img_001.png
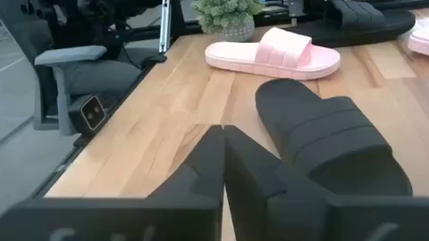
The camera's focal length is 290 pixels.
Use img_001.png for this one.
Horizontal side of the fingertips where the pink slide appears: right
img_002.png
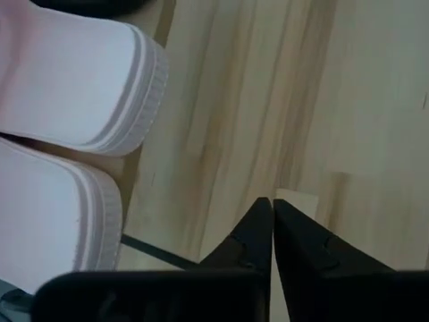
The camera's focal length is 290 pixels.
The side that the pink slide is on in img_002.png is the left.
